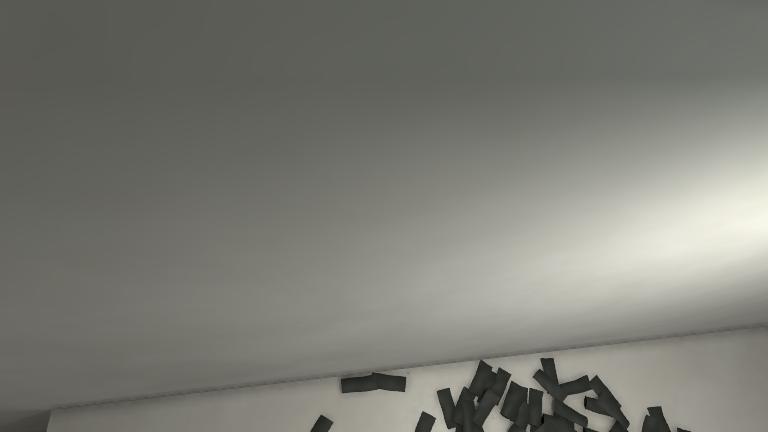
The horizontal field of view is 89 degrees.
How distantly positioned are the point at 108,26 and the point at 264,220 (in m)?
0.185

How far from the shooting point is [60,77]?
18.9 cm

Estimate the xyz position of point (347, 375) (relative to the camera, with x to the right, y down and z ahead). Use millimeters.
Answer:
(-116, 509, 1253)

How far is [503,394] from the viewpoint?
1268 millimetres

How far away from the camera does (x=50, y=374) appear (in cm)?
75.0

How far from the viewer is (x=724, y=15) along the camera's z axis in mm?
204

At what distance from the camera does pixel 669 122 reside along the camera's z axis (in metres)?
0.280

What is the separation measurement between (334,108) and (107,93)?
0.116 metres

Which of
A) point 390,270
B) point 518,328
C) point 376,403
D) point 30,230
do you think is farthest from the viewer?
point 376,403

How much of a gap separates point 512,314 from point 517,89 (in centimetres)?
63.2

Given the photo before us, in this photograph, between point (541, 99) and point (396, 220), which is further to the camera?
point (396, 220)

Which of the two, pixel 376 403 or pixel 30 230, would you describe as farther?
pixel 376 403

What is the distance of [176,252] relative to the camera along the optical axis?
365 mm

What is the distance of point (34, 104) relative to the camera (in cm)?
20.1

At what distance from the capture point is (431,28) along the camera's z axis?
19.0cm

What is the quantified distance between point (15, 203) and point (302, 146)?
0.673ft

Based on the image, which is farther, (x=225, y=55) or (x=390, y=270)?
(x=390, y=270)

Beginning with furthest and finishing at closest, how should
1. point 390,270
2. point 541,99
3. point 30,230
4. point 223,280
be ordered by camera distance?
point 390,270
point 223,280
point 30,230
point 541,99

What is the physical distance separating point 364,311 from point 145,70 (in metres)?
0.495

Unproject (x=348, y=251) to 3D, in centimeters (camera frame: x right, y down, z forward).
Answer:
(-3.7, 3.7, 41.1)

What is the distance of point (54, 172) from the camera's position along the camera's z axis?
0.813 ft

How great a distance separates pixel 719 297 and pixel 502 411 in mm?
672

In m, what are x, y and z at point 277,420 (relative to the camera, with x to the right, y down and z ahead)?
(-0.318, 0.611, 1.175)
